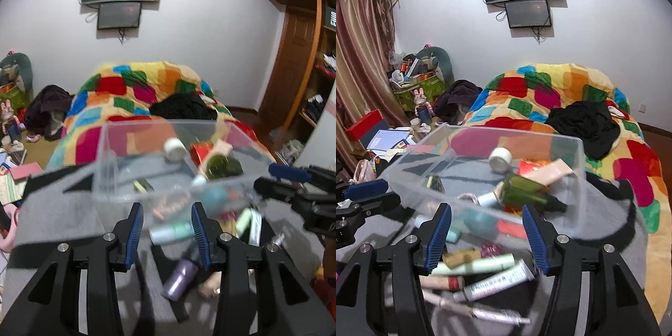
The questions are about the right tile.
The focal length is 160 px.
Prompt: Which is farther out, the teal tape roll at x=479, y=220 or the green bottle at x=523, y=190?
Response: The green bottle

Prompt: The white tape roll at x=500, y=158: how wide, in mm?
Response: About 38mm

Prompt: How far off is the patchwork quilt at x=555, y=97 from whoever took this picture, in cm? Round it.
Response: About 69cm

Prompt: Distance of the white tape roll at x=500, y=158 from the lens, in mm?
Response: About 268mm

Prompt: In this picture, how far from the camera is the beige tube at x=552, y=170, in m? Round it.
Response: About 0.23m

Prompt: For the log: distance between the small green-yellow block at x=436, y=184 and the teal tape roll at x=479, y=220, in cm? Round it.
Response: About 11cm

